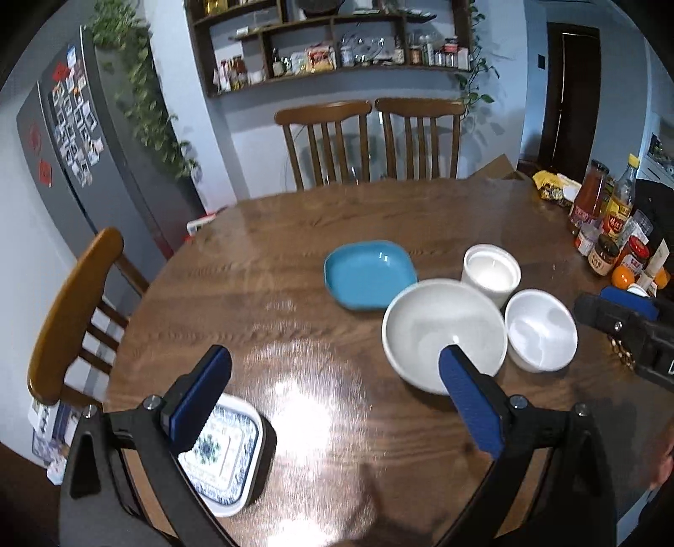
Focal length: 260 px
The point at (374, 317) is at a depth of 0.333 m.
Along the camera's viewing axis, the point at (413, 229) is 0.452 m out.
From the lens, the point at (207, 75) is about 0.819 m away.
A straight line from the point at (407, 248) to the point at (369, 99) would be 1.047 m long.
